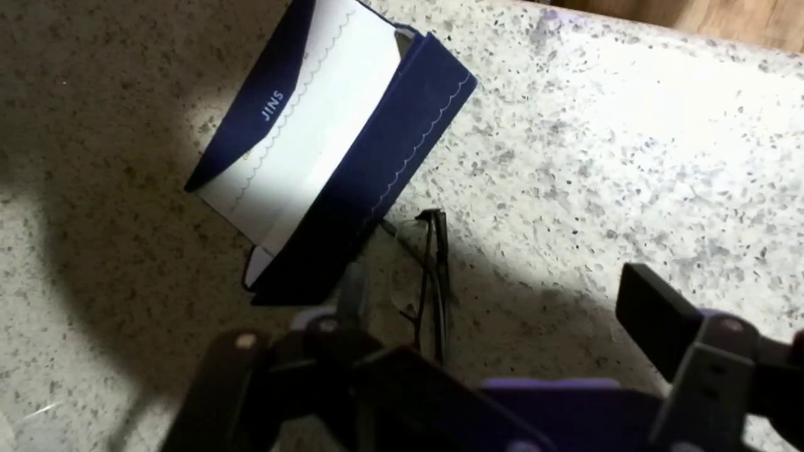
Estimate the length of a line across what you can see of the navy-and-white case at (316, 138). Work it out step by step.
True span ≈ 16.4 cm
Edge pixels: (246, 237), (399, 23)
Span in the image = √((399 - 246)² + (237 - 23)²) = 263 px
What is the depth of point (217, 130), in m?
0.299
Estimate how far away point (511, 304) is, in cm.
25.9
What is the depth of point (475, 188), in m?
0.261
